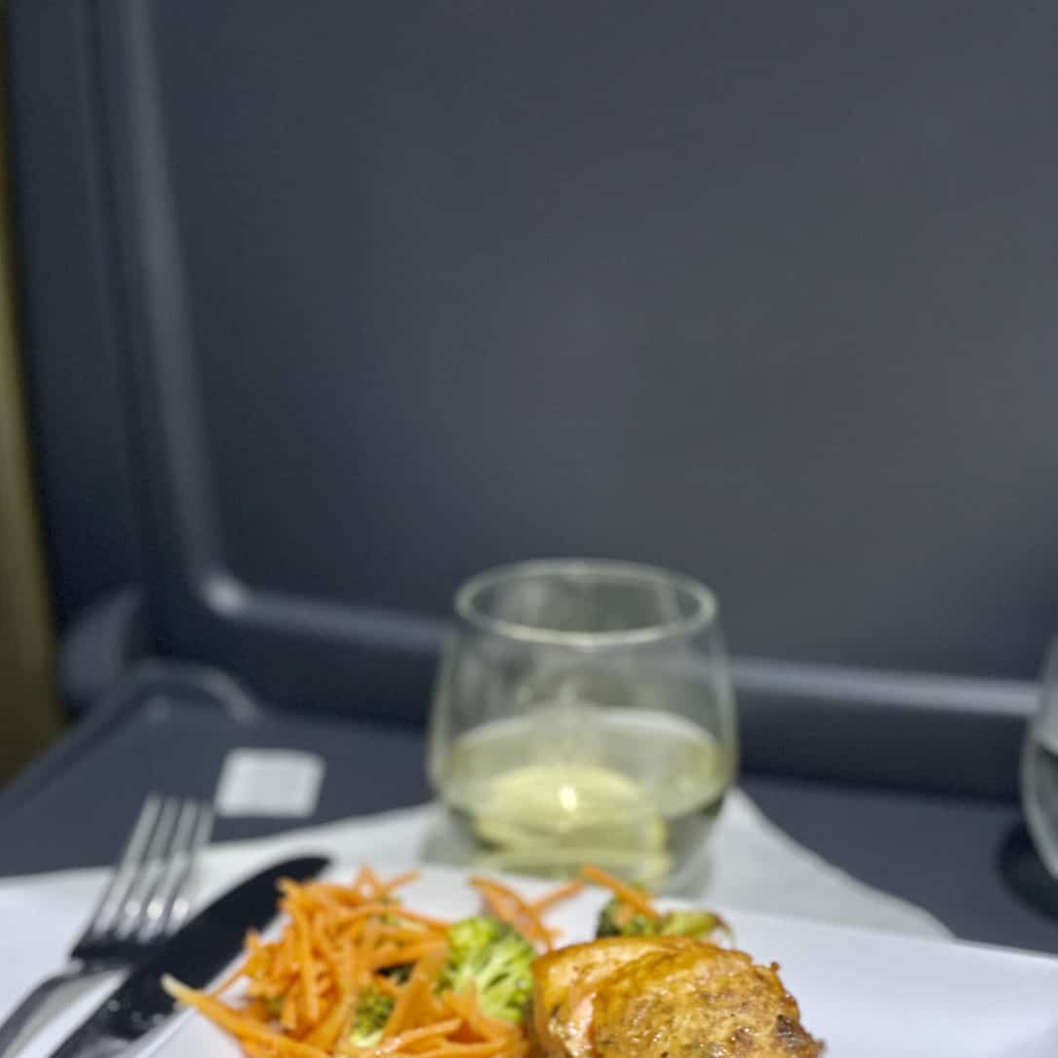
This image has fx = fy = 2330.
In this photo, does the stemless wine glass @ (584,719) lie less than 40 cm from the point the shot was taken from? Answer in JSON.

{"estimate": false}

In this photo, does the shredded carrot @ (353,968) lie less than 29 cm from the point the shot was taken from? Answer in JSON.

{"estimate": false}

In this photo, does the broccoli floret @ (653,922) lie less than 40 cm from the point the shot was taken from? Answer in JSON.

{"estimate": false}

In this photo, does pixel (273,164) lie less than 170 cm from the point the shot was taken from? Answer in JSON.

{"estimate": true}

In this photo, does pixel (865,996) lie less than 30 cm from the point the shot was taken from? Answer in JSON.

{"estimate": false}

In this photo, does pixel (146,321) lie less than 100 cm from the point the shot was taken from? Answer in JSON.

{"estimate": true}

